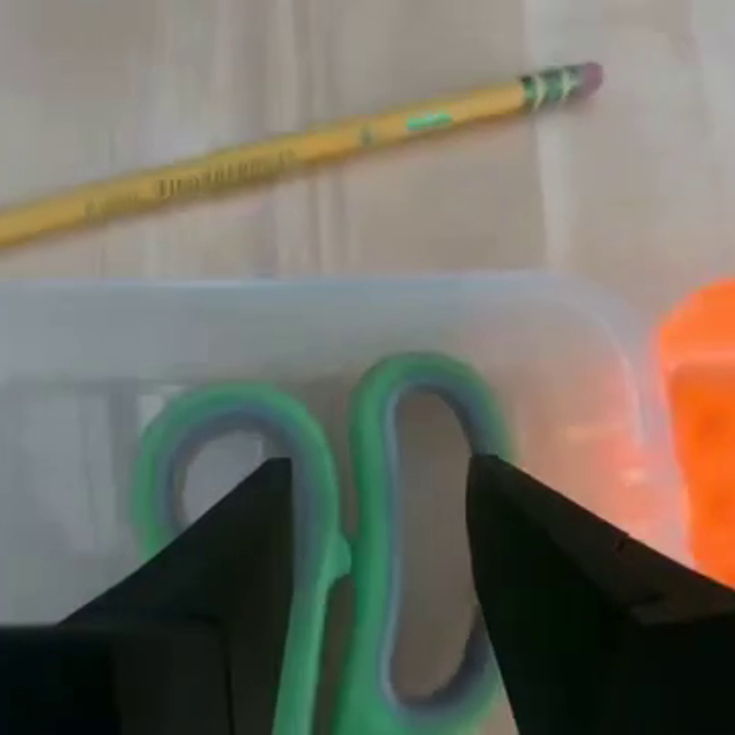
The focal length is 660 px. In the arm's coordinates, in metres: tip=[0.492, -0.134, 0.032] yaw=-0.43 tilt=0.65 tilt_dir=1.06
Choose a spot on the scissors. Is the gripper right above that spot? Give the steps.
Scissors: at (333, 519)
Spot straight below the gripper: (365, 491)
Gap right in the image: about -0.006 m
Gap up in the image: about -0.005 m
Image right, in the arm's axes = (cos(yaw), sin(yaw)) = (cos(-0.43), sin(-0.43)) = (0.909, -0.417)
Image up, in the arm's axes = (-sin(yaw), cos(yaw)) = (0.417, 0.909)
Move = gap right * image right + gap up * image up = -0.006 * (0.909, -0.417) + (-0.005) * (0.417, 0.909) = (-0.008, -0.002) m
Target = tip + move = (0.492, -0.134) + (-0.008, -0.002) = (0.484, -0.136) m
Distance to move = sqrt((-0.008)^2 + (-0.002)^2) = 0.008 m
Lined up (within 0.02 m)? 0.008 < 0.02, so yes
